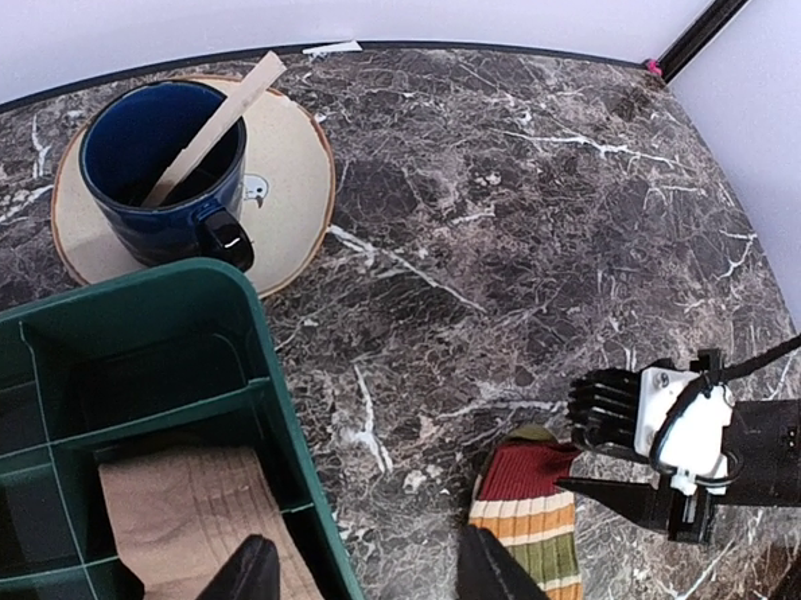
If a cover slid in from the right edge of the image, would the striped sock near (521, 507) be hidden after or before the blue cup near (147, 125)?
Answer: before
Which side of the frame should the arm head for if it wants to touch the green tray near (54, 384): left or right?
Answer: left
